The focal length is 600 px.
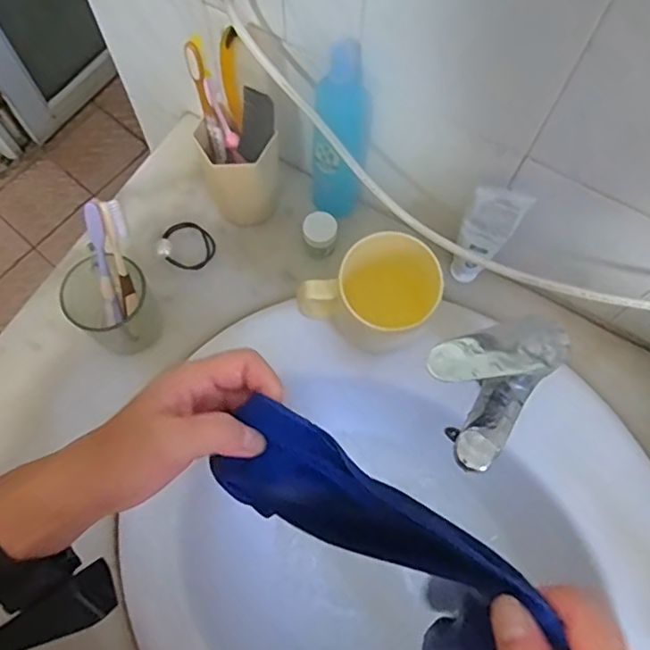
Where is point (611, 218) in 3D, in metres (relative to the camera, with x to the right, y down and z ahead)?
(0.229, -0.085, 0.480)

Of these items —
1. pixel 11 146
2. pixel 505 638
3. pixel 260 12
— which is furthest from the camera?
pixel 11 146

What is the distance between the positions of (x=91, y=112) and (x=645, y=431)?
5.153 feet

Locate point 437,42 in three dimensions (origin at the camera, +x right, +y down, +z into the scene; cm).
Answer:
(8.3, -20.7, 44.0)

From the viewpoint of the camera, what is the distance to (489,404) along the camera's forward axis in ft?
1.535

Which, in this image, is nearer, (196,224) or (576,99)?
(576,99)

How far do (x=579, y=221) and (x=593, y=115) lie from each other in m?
0.109

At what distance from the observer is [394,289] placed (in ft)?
1.780

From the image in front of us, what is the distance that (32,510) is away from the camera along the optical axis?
1.028 ft

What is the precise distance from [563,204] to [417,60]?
16.6cm

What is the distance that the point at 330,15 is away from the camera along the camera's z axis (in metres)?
0.459

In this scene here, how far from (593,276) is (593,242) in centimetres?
4.2

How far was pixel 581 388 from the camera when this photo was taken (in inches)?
24.65

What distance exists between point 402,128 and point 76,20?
4.177 feet

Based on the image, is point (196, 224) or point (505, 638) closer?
point (505, 638)

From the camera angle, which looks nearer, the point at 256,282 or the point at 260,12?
the point at 260,12

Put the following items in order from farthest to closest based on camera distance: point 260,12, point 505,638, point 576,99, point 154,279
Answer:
point 154,279 > point 260,12 > point 576,99 > point 505,638

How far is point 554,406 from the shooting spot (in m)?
0.636

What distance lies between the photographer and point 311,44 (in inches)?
19.44

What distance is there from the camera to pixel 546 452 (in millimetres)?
635

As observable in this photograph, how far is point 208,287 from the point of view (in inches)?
24.18

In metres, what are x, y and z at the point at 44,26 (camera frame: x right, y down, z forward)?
(-0.659, -0.701, 1.411)

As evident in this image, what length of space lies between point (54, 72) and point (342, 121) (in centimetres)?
126.9
